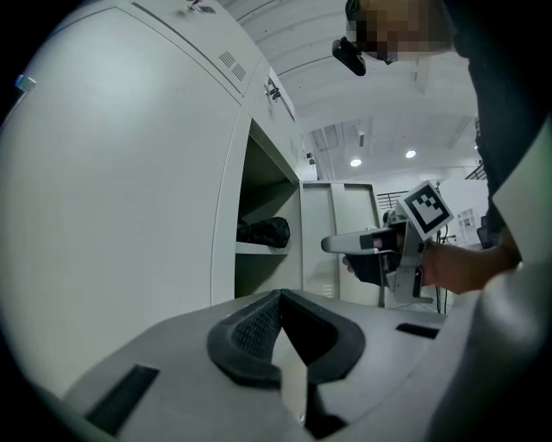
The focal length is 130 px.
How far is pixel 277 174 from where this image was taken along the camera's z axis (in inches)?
15.36

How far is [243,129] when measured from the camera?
0.171m

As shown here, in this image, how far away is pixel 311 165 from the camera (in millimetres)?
489

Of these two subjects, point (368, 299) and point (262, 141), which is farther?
point (368, 299)

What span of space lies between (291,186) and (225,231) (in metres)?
0.338

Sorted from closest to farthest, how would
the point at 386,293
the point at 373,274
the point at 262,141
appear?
the point at 373,274, the point at 262,141, the point at 386,293

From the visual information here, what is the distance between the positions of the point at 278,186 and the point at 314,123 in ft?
4.952

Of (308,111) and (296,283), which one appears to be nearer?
(296,283)

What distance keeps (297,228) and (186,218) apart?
12.75 inches

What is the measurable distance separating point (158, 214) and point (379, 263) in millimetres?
257

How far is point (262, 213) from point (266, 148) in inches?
9.45

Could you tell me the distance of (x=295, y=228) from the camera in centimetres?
39.3

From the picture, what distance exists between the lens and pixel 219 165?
0.130m

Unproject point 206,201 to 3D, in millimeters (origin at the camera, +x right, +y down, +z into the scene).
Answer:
(-67, -20, 113)

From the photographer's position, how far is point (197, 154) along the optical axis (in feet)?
0.346

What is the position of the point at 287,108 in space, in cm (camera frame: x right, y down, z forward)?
(3.7, -44.3, 40.9)

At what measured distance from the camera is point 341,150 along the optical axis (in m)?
4.524

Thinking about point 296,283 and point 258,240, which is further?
point 296,283

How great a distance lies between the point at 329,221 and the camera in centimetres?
37.0

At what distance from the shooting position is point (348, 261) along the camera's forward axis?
18.4cm

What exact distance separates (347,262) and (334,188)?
266mm

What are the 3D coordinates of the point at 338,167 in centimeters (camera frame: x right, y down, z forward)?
(282.6, -256.1, 551.4)

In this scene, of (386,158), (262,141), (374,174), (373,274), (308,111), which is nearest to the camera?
(373,274)
